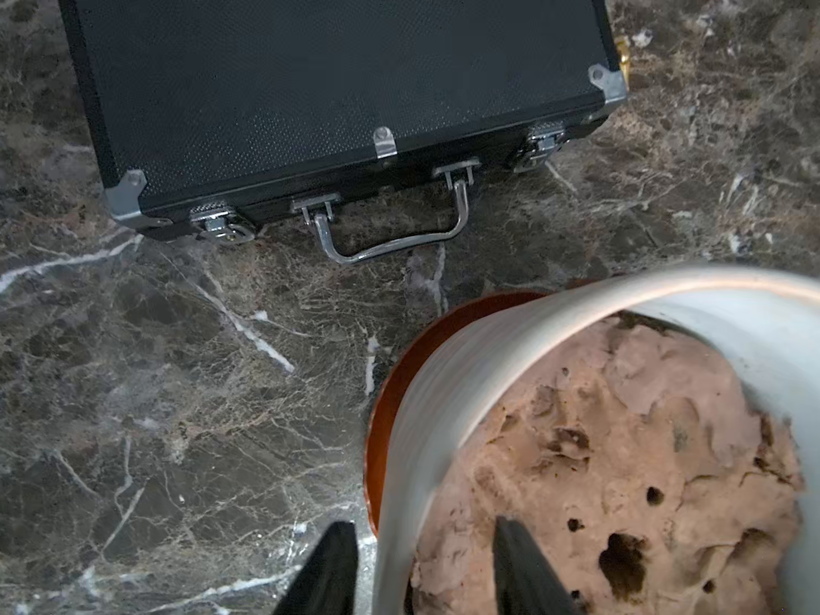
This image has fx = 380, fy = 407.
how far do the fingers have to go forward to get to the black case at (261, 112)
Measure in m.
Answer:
0.171
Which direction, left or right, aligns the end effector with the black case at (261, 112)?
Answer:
left
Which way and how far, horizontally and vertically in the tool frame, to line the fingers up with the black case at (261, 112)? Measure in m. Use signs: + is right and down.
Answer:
(-0.089, -0.092)
